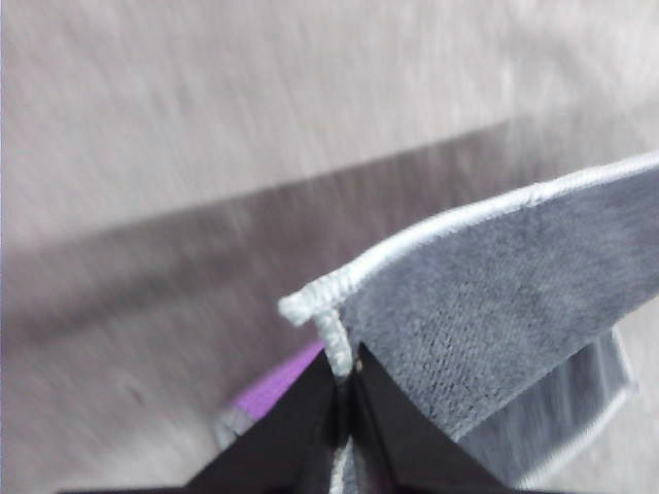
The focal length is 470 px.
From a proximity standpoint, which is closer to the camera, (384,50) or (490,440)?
(490,440)

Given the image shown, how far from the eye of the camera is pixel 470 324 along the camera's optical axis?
0.19 meters

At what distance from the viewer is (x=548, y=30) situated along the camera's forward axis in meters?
0.31

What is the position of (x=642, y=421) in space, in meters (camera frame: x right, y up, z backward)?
(0.178, -0.104, -0.279)

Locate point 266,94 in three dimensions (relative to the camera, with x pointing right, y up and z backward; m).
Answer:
(-0.032, 0.064, -0.196)

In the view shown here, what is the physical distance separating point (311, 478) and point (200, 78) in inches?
6.15

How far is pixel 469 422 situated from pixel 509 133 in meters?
0.17

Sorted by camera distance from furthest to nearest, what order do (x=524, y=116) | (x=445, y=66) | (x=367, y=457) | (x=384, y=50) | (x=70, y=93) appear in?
(x=524, y=116) → (x=445, y=66) → (x=384, y=50) → (x=70, y=93) → (x=367, y=457)

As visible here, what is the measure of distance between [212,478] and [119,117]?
13.8 cm

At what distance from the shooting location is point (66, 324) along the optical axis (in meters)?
0.14

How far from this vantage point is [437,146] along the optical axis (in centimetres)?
23.9

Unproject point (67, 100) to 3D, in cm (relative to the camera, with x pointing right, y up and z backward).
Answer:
(-9.2, 4.9, -15.8)

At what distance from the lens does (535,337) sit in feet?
0.72

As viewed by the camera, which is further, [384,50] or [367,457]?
[384,50]

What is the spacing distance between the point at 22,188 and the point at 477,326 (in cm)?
17.2

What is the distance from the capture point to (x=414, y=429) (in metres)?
0.08

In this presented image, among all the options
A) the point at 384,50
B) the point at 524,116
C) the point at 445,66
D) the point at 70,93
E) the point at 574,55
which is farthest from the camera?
the point at 574,55

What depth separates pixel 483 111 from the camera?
263mm

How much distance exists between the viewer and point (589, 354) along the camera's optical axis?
26.1 centimetres

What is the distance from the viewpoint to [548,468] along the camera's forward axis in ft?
0.76

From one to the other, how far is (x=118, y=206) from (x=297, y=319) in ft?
0.32

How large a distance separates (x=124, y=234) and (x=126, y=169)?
2.3 centimetres
